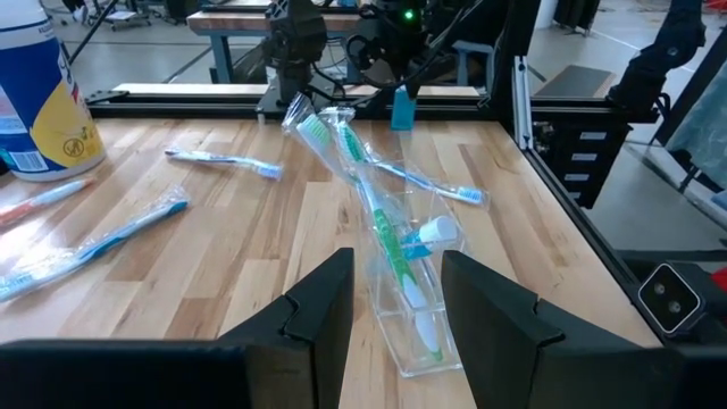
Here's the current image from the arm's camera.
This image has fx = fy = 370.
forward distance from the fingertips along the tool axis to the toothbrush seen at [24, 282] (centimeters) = 18
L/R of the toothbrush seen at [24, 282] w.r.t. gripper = left
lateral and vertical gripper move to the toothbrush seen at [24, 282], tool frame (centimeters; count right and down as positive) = (-32, 12)
